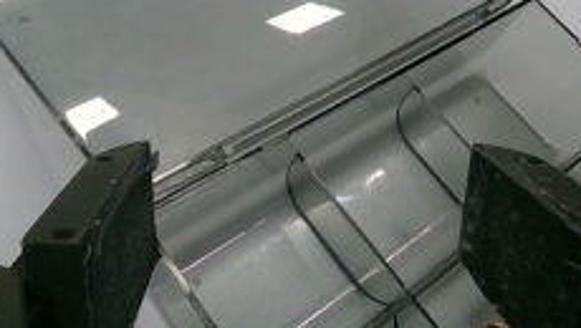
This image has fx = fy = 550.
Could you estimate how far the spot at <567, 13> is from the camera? 30.2 cm.
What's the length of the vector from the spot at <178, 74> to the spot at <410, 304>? 12.4 cm.
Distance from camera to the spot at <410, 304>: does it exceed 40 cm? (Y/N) N.
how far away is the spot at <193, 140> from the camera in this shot 20.6 cm.
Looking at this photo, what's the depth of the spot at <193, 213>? 18.7 cm.
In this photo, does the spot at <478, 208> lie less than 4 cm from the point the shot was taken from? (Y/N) N.
